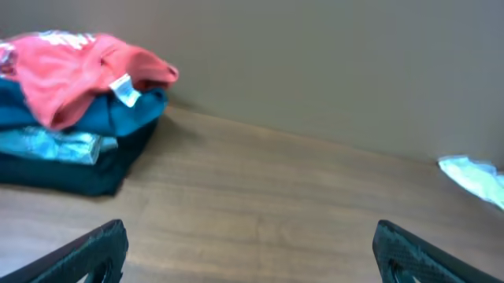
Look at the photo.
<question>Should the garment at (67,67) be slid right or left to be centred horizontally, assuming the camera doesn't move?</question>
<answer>right</answer>
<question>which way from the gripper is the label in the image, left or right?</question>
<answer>left</answer>
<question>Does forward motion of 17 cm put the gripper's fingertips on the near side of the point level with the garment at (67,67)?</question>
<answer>yep</answer>
